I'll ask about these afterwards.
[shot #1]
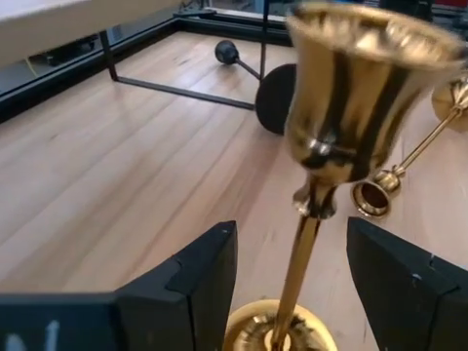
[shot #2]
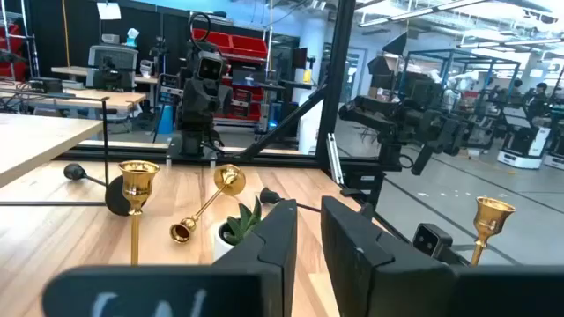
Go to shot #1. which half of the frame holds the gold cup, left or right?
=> right
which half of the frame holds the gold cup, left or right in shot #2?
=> left
